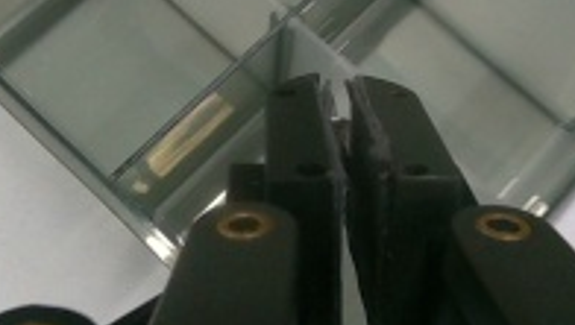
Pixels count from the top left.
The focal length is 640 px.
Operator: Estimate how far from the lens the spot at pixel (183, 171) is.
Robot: about 15.1 centimetres
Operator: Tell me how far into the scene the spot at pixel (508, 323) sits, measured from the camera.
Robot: about 5.9 centimetres
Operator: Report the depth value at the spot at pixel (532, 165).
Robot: about 16.7 centimetres
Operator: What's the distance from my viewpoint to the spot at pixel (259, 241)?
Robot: about 7.4 centimetres
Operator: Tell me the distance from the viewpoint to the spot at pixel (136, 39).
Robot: about 17.0 centimetres
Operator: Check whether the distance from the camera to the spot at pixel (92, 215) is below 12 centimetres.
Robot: nope
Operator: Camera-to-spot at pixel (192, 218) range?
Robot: about 15.7 centimetres
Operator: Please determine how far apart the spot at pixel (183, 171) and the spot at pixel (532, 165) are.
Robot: about 9.1 centimetres
